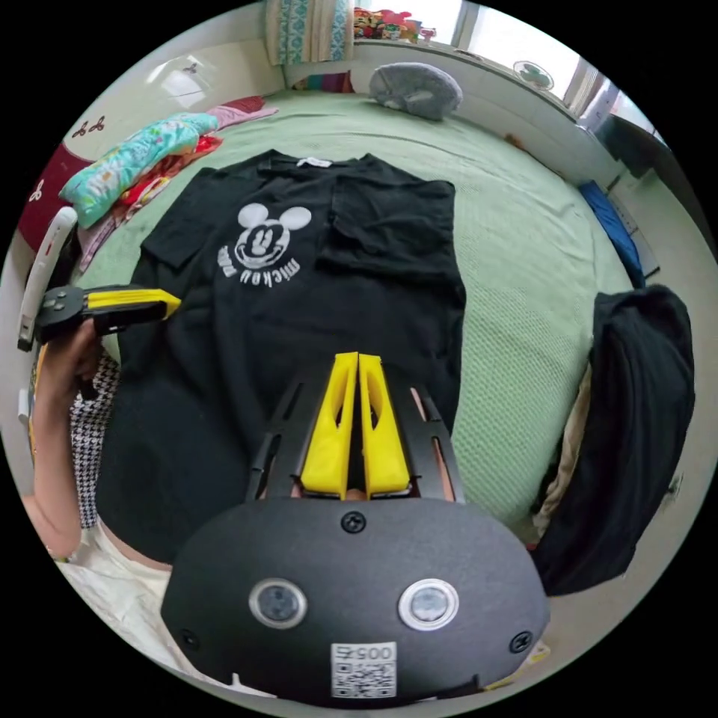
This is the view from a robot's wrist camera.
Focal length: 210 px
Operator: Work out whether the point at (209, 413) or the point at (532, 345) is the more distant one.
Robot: the point at (532, 345)
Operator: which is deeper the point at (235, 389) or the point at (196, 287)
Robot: the point at (196, 287)
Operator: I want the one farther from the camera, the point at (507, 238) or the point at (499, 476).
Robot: the point at (507, 238)
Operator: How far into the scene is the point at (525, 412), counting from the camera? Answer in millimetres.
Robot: roughly 199 mm
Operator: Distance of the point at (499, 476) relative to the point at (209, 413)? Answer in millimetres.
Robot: roughly 331 mm
